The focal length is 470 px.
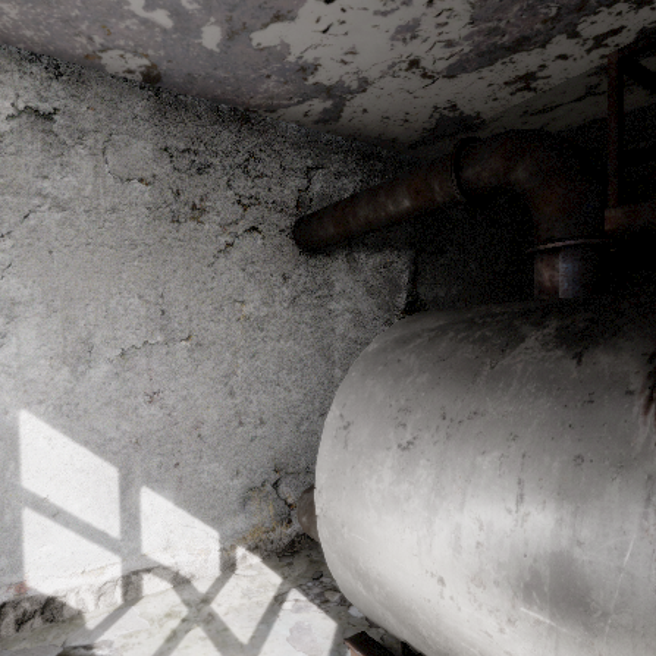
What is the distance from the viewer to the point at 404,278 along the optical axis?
9.09 m

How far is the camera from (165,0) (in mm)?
4923

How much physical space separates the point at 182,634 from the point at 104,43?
6951mm

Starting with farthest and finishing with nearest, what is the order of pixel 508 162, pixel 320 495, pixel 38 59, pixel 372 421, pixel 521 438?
1. pixel 38 59
2. pixel 508 162
3. pixel 320 495
4. pixel 372 421
5. pixel 521 438

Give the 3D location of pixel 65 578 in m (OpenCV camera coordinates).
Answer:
(-3.28, 3.14, 5.45)

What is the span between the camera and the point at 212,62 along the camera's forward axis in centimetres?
600

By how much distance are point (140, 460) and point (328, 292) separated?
3965 mm

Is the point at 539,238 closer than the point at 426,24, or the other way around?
the point at 539,238

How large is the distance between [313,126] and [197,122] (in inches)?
78.4

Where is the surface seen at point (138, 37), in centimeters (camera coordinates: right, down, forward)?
(-218, -330, 545)

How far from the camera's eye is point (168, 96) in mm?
6538

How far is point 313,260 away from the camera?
25.8 ft

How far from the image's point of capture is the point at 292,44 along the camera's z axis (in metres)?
5.76

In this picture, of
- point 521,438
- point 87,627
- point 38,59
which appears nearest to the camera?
point 521,438

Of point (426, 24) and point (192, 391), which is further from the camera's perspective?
point (192, 391)

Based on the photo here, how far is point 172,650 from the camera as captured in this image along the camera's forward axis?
4.88 m

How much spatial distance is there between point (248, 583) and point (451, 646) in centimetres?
393

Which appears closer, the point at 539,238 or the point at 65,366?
the point at 539,238

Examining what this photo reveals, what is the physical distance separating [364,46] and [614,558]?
5.78m

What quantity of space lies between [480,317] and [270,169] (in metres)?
4.59

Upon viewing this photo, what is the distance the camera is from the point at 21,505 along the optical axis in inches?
206

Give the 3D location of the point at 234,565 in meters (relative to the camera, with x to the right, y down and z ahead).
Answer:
(-1.43, 3.60, 6.78)

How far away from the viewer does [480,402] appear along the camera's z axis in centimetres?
333
